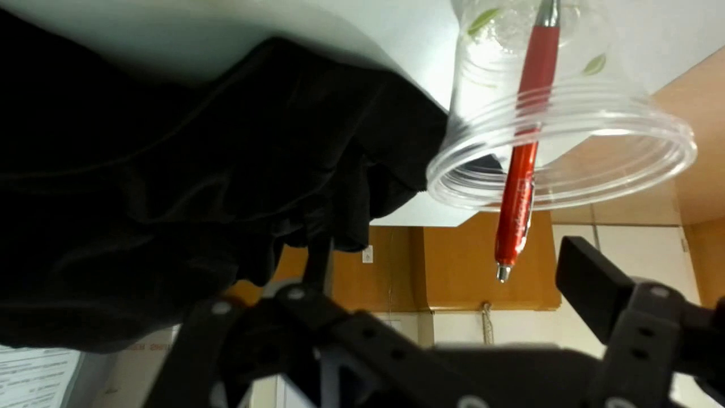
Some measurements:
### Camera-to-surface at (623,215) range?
348 cm

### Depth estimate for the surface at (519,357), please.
9 cm

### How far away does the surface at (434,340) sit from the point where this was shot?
248 cm

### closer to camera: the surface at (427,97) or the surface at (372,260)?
the surface at (427,97)

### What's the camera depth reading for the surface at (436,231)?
256 cm

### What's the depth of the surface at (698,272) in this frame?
350 cm

